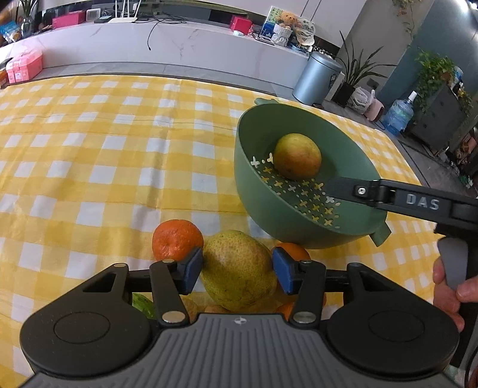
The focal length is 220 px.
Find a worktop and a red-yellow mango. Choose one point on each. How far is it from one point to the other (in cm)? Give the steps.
Worktop: pixel (90, 155), depth: about 23.4 cm
Red-yellow mango: pixel (297, 155), depth: about 27.1 cm
Gap across the image: about 26.4 cm
Depth gap = 27.1 - 23.4 = 3.7 cm
Straight-line distance = sqrt(gap across the image^2 + depth gap^2) = sqrt(26.4^2 + 3.7^2) = 26.7 cm
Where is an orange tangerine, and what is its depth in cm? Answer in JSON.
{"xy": [176, 243], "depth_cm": 16.1}
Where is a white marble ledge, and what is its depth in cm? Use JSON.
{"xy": [179, 45], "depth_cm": 121.4}
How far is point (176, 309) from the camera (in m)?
0.064
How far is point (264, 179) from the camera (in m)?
0.300
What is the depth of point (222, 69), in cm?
143.2
